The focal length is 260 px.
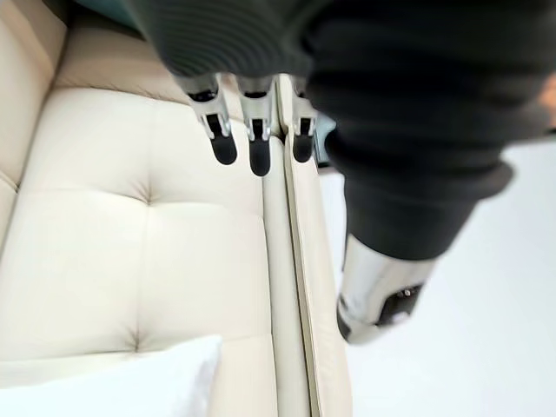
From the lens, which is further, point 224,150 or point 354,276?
point 224,150

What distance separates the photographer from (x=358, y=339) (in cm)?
10.3

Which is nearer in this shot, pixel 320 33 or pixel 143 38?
pixel 320 33

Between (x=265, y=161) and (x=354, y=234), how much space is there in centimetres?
12.3

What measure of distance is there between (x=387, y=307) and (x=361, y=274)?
0.66 inches

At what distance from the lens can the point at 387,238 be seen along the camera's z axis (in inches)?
2.75

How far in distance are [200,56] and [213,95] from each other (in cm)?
5.2

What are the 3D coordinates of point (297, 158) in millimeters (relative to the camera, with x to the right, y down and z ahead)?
(8, -41, 192)

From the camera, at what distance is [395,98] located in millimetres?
50

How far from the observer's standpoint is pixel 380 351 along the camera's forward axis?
592 mm

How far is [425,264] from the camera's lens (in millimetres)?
74

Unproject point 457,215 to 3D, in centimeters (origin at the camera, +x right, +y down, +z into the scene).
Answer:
(3.9, 0.0, 6.0)

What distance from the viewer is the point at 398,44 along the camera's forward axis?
0.045 metres

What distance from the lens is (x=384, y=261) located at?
0.076 meters

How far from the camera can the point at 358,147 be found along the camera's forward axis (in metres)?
0.059

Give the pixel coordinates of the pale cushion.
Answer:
[129, 383]

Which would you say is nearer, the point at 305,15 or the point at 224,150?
the point at 305,15

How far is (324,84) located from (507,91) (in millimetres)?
32
